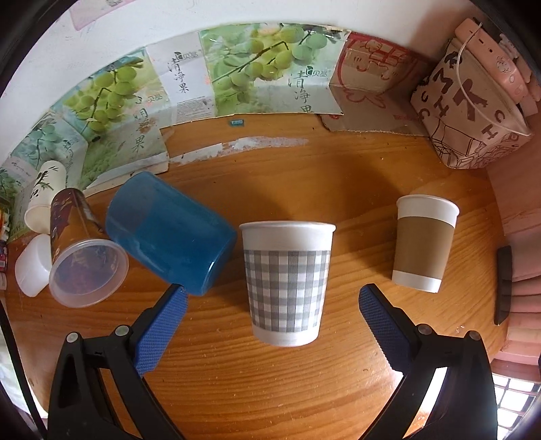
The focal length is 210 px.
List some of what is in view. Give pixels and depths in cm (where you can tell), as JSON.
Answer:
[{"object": "blue plastic cup", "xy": [169, 234], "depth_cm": 13.5}, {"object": "wooden table", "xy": [271, 389], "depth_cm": 16.1}, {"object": "clear cup", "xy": [83, 257]}, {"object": "checkered cup", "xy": [287, 283], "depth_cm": 12.7}]

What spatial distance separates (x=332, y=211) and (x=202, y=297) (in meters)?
0.152

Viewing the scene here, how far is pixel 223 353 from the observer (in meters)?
0.168

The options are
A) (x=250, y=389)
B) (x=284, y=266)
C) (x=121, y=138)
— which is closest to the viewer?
(x=284, y=266)

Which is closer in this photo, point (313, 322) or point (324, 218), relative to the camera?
point (313, 322)

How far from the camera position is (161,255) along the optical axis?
13.7cm

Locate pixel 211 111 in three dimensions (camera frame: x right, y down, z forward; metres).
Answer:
(-0.074, -0.142, 0.221)

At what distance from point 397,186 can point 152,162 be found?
29.0cm

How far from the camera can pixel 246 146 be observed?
214 millimetres

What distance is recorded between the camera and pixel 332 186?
0.208 metres

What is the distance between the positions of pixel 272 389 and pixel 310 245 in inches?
6.16

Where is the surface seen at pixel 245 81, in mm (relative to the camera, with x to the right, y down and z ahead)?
(-32, -181, 214)

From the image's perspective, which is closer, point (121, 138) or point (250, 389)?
point (250, 389)

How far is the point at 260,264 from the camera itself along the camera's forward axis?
0.437 feet

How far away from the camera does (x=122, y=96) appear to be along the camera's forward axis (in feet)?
0.554

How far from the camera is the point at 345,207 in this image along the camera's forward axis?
0.670 ft

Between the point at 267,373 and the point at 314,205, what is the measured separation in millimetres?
174

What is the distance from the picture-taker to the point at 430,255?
139 millimetres
